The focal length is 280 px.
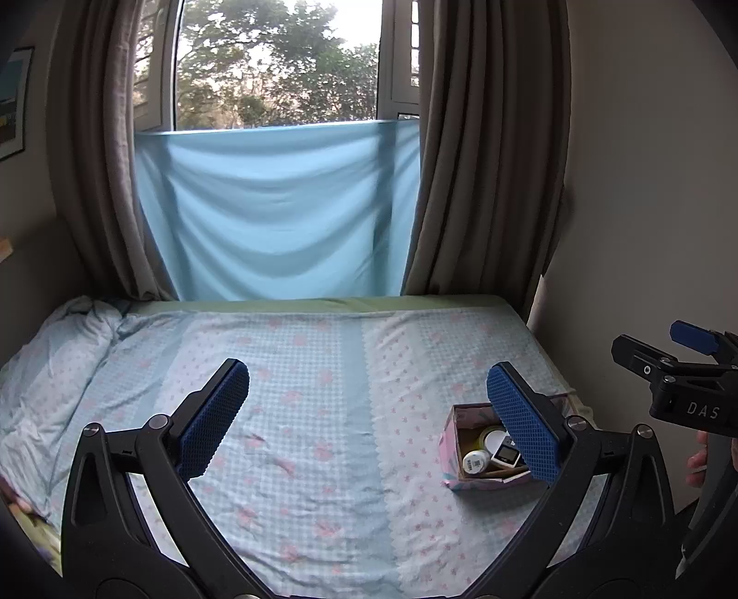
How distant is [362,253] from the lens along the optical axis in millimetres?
1202

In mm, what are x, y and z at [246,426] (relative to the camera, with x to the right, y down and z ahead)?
(-295, 347, 573)

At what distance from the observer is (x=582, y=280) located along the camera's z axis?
799 mm

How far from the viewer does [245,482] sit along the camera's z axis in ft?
1.48

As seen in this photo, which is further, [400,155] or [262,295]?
[262,295]

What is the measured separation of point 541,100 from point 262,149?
1.05 metres

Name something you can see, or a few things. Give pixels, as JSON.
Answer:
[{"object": "bunched blanket", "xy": [56, 337]}]

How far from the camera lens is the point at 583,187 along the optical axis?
0.74m

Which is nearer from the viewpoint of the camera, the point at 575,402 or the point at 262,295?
the point at 575,402

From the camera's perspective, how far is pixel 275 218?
1.08m

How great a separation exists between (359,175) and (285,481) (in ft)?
3.34

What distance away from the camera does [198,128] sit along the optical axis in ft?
2.92

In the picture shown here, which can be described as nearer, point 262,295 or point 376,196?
point 376,196

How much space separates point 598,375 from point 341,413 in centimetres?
84.1

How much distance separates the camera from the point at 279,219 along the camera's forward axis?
1085 mm

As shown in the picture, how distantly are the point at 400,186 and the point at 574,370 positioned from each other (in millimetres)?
987

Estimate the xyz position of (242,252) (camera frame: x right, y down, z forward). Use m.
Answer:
(-0.545, -0.126, 1.132)

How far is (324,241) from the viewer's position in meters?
1.15
